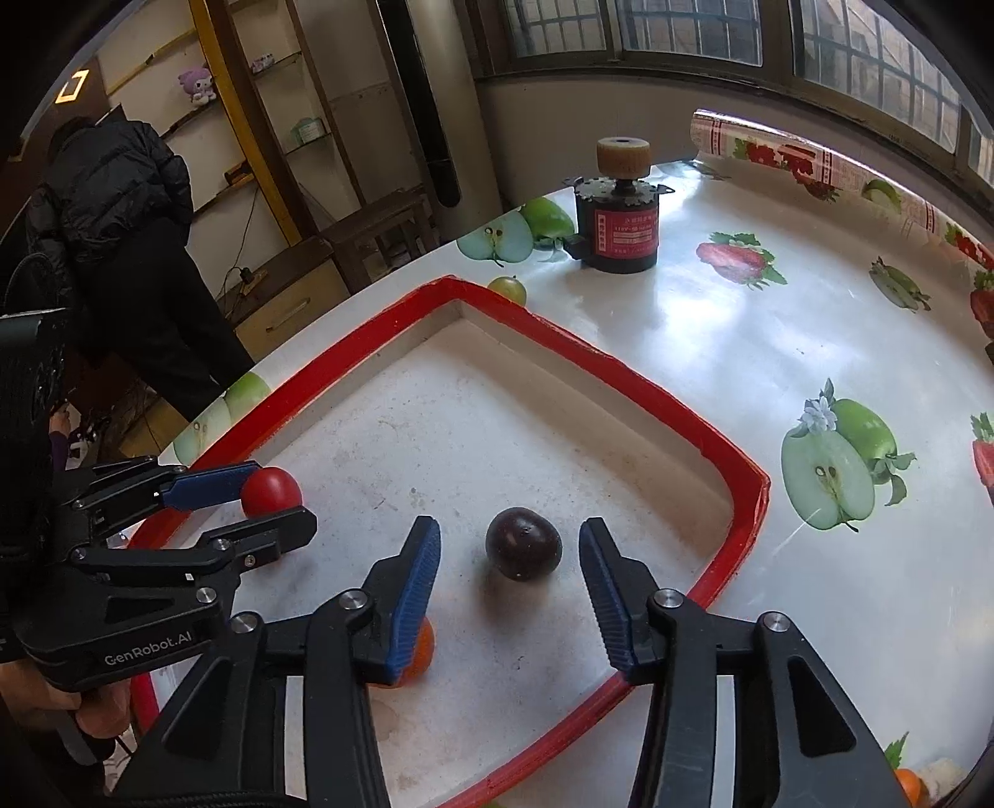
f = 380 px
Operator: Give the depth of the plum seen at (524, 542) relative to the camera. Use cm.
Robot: Roughly 12.2 cm.
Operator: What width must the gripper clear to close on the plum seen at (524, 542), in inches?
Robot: Roughly 1.1 in.
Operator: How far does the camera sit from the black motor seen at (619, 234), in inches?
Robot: Roughly 8.5 in.
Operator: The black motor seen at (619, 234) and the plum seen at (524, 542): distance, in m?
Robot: Roughly 0.198 m.
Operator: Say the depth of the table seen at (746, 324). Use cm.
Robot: Roughly 19.4 cm.
